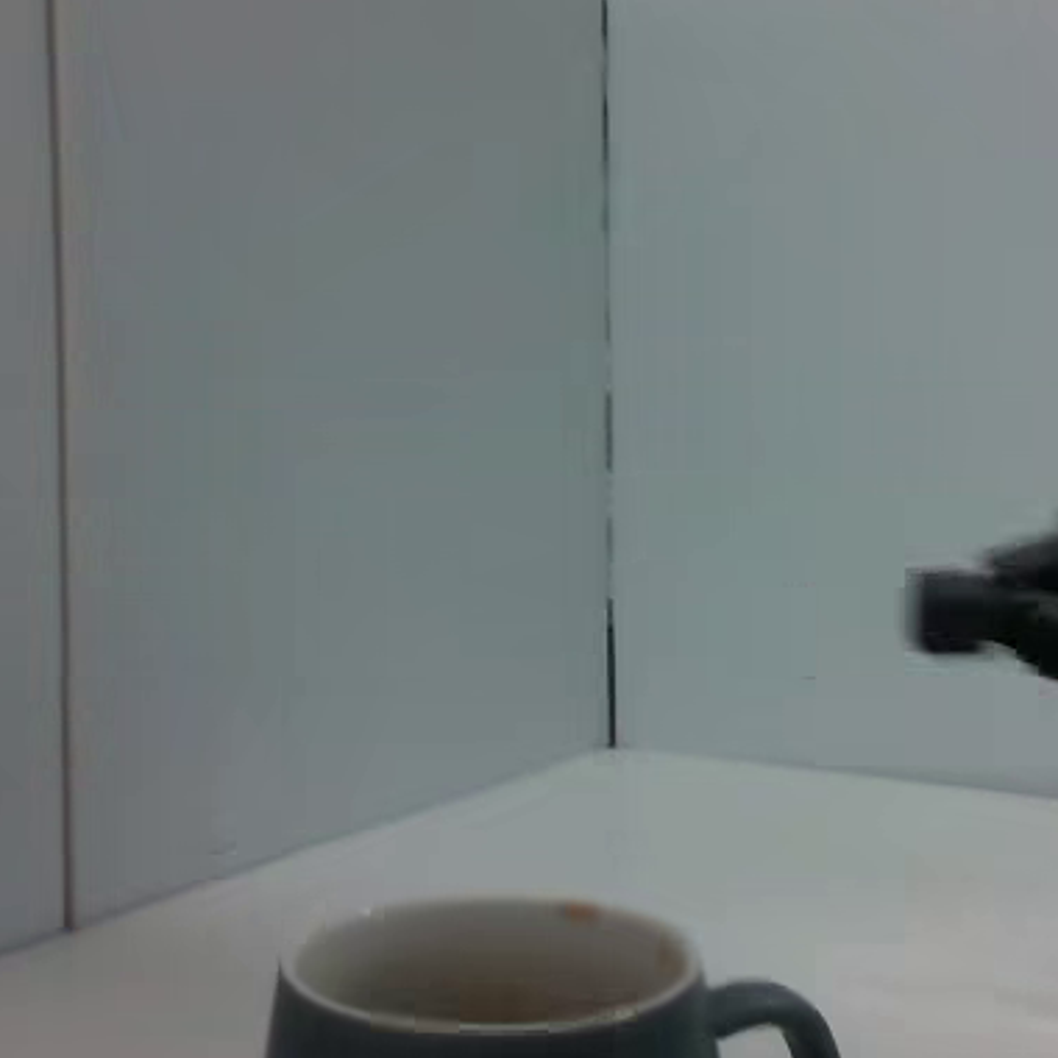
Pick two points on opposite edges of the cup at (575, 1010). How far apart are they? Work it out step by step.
Actual span ≈ 11.2 cm
Endpoints: (274, 1010), (817, 1010)
Apparent span = 817 - 274 = 543 px
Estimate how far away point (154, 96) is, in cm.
66.0
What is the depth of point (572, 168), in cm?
88.9
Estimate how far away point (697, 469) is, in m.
0.898
